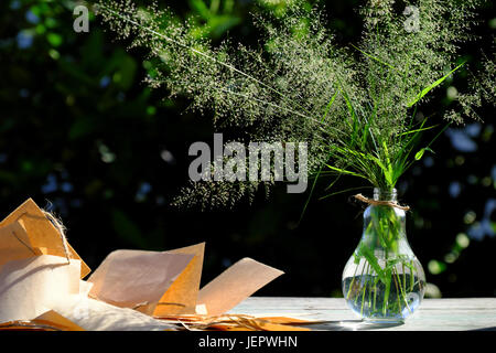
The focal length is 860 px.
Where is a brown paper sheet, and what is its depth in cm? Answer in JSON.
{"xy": [136, 277], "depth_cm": 91.7}
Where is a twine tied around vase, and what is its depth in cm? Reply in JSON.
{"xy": [380, 202], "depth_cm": 92.0}
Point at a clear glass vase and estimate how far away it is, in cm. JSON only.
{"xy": [384, 267], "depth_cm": 90.7}
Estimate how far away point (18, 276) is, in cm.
84.8
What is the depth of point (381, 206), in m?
0.92
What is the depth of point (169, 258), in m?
0.91
